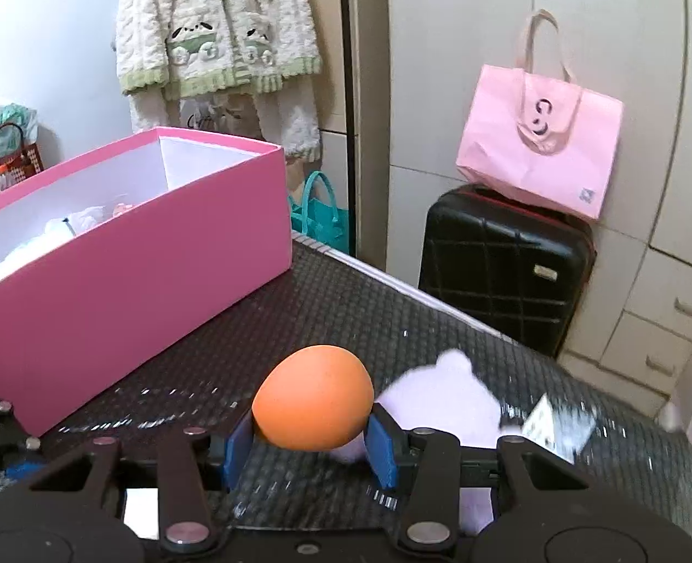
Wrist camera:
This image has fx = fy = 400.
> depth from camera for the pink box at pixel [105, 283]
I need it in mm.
Estimated at 215 mm.
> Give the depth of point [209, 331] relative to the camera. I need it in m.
0.292 m.
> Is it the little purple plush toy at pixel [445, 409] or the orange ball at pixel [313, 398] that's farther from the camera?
Probably the little purple plush toy.
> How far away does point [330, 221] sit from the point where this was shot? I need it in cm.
I'd say 110.1 cm.
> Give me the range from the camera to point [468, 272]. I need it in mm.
About 831 mm from the camera.
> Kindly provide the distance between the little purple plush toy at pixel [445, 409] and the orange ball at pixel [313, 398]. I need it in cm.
Around 9.6 cm, point to point.
